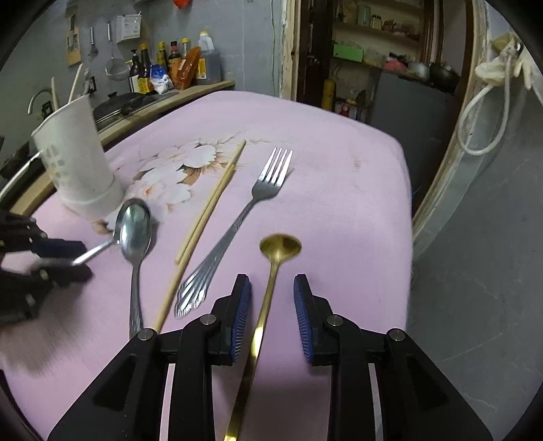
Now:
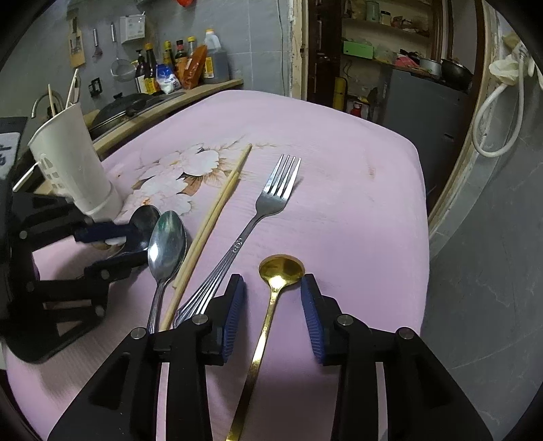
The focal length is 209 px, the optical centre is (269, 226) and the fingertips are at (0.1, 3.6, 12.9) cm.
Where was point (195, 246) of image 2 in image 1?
[197, 227]
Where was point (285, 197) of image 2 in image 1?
[279, 184]
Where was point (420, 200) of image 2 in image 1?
[402, 189]
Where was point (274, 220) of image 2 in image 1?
[268, 204]
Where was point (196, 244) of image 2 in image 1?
[197, 225]
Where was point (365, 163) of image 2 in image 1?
[351, 157]
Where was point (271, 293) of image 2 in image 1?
[271, 267]
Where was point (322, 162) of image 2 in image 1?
[312, 155]
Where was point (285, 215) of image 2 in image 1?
[279, 199]
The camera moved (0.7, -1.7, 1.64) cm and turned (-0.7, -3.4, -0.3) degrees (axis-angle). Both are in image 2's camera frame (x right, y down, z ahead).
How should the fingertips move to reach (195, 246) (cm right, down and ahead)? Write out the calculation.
In image 1: (197, 227)
Lens distortion: small
With the camera's turn undone = (197, 227) rotated by (0.7, 3.4, 0.3) degrees = (211, 224)
Shift in y = 224 - 246 = -22 px
Pixels from centre = 224 - 226 = -2 px
Depth = (focal length * move down - pixels from centre * move ahead) / shift = (209 * (-1.7) - (-2) * 1.64) / (-22) = (-355.3 - (-3.28)) / (-22) = -352.02 / (-22) = 16.0 cm
Right of the camera: about -5.9 cm
Down from the camera: about 1.6 cm
Offset = (right, down, depth) - fingertips = (-5.9, 1.6, 16.0) - (0.1, 3.6, 12.9) = (-6.0, -2.0, 3.1) cm
Between the fingers? no
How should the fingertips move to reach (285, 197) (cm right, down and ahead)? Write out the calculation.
In image 1: (279, 184)
Lens distortion: small
With the camera's turn undone = (279, 184) rotated by (0.7, 3.4, 0.3) degrees = (292, 181)
Shift in y = 181 - 197 = -16 px
Pixels from centre = 181 - 226 = -45 px
Depth = (focal length * move down - pixels from centre * move ahead) / shift = (209 * (-1.7) - (-45) * 1.64) / (-16) = (-355.3 - (-73.8)) / (-16) = -281.5 / (-16) = 17.6 cm
Right of the camera = (x - centre x) * depth / focal length = (285 - 269) * 17.6 / 209 = 1.3 cm
Down from the camera = (y - centre y) * depth / focal length = (197 - 226) * 17.6 / 209 = -2.4 cm
Offset = (right, down, depth) - fingertips = (1.3, -2.4, 17.6) - (0.1, 3.6, 12.9) = (1.2, -6.0, 4.7) cm
Between the fingers? no
